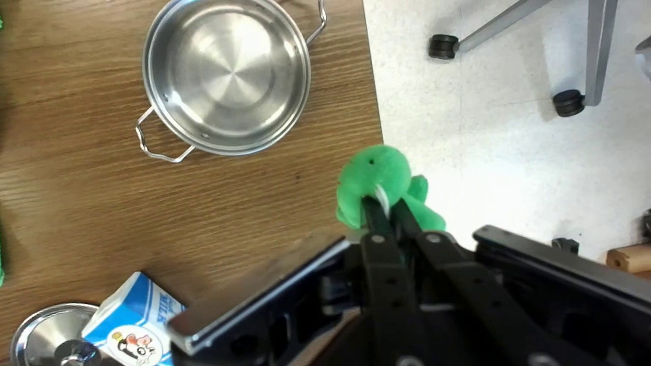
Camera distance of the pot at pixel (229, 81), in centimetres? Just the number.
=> 24.9
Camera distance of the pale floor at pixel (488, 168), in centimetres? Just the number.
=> 103.3
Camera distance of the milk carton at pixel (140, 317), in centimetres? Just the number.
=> 25.0
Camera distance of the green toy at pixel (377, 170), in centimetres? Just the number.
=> 16.8
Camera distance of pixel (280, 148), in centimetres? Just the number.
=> 27.3
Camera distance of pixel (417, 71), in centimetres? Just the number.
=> 94.4
